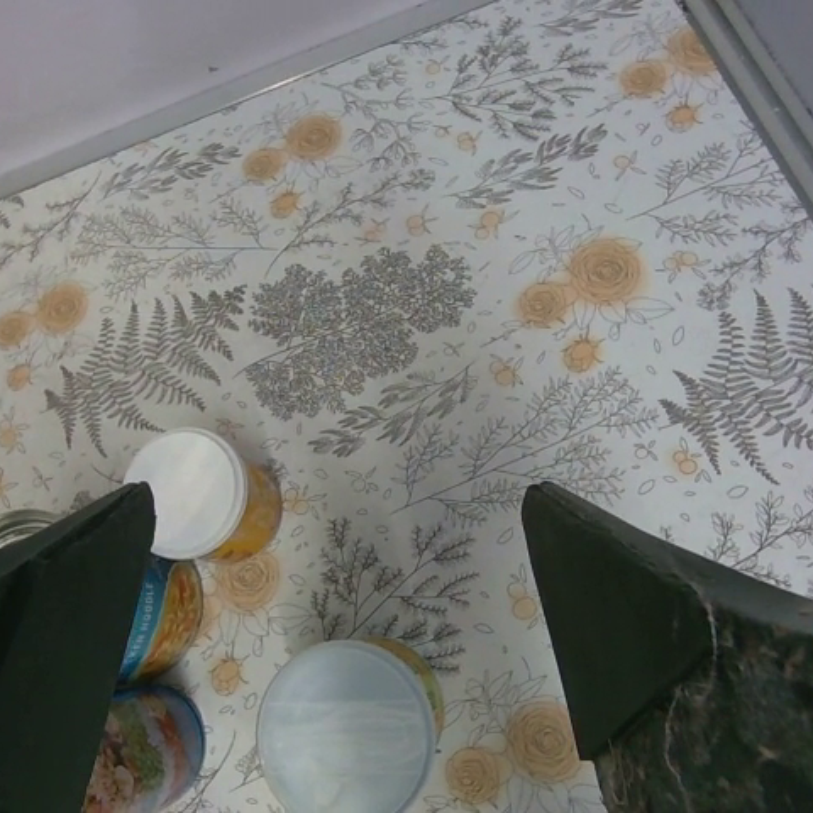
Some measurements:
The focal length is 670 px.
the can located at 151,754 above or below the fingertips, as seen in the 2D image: below
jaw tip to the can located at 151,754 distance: 23.4 centimetres
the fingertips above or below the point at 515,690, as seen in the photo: above
